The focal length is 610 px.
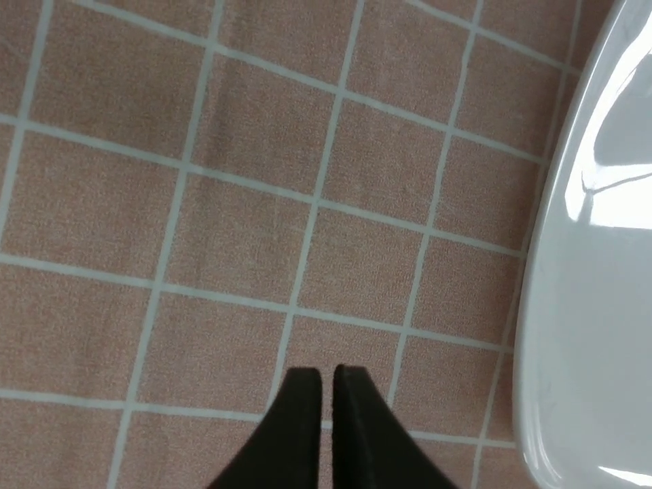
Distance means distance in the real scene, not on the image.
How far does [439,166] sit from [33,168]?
14.1cm

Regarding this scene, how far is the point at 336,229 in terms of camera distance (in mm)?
218

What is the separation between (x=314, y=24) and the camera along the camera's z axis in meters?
0.21

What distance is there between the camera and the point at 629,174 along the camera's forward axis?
0.28 metres

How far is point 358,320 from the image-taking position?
0.735ft

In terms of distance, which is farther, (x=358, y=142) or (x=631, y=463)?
(x=631, y=463)

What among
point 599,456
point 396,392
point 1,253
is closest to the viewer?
point 1,253

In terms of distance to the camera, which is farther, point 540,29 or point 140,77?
point 540,29

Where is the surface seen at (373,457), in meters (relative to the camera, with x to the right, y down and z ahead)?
(0.006, 0.029, 0.083)

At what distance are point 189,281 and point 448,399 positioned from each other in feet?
0.38

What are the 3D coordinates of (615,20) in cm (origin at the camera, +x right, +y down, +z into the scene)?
(12.0, -9.3, 26.1)

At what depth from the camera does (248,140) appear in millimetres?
202

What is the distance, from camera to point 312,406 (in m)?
0.10

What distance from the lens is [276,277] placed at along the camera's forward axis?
0.686 feet

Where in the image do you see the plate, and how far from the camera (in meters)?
(631,306), 0.282 meters

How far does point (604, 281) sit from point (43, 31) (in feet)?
0.78

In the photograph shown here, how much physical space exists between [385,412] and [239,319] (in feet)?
0.38

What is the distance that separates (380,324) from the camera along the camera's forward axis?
0.23 meters
